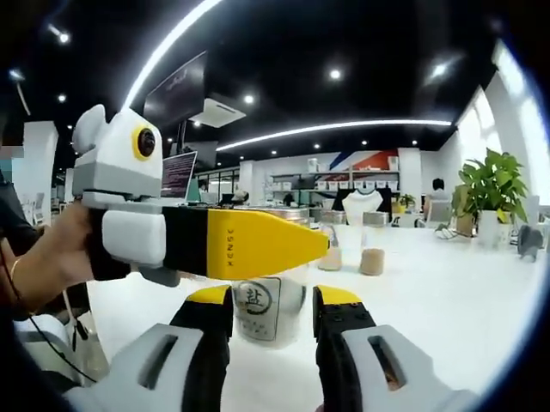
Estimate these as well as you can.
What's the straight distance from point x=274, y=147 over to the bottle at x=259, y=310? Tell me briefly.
A string stretched from point x=274, y=147 to the bottle at x=259, y=310 would measure 574.5 centimetres.
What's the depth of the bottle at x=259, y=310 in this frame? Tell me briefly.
The range from the camera to the bottle at x=259, y=310 is 8.7 centimetres.
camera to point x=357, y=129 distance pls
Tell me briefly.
Point x=357, y=129 appears at a camera distance of 413.1 centimetres.
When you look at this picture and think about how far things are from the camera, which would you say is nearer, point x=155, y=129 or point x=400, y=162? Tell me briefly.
Between point x=155, y=129 and point x=400, y=162, the one closer to the camera is point x=155, y=129.
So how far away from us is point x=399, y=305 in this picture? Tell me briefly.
From where the picture was taken, point x=399, y=305 is about 17.6 centimetres away.
